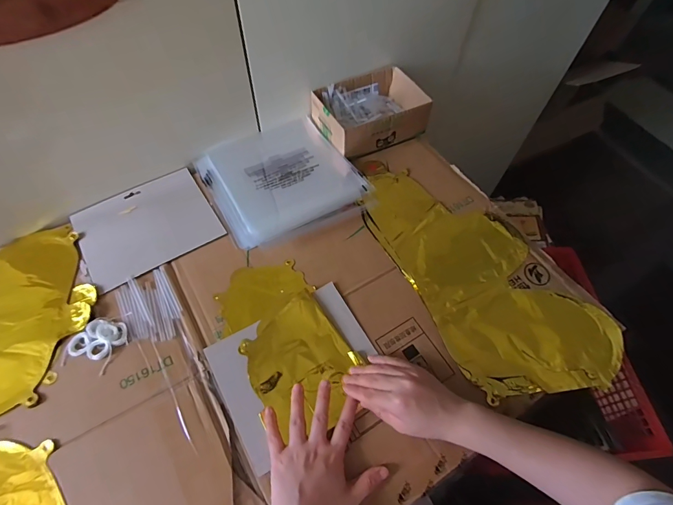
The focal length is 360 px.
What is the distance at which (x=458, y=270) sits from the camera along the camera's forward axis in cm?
55.0

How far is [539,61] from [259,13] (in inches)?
37.53

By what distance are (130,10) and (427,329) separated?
634 mm

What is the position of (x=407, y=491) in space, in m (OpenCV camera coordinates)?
(0.081, 0.273, 0.416)

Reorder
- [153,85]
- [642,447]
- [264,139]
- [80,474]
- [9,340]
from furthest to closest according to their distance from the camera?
[642,447] → [264,139] → [153,85] → [9,340] → [80,474]

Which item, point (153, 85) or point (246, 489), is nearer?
point (246, 489)

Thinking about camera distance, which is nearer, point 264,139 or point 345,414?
point 345,414

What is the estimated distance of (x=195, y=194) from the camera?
61.0 centimetres

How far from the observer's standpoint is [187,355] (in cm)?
47.5

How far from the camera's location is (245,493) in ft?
1.33

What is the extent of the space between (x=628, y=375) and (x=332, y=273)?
2.332 feet

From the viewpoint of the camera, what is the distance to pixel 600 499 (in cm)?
36.4

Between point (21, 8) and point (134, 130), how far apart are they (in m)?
0.23

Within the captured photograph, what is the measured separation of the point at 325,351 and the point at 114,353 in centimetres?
27.2

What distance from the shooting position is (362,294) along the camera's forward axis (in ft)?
1.74

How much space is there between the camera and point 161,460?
412mm

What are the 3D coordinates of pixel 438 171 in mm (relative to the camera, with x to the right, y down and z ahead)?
(186, -147, 664)

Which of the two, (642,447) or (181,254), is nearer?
(181,254)

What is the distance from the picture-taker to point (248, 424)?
435 mm

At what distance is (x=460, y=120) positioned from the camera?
142.3 centimetres

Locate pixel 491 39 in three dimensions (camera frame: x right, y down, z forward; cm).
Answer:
(50.7, -69.5, 119.0)

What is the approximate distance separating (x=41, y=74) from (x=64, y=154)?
0.362 ft

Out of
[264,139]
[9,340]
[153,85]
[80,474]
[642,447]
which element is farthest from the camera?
[642,447]
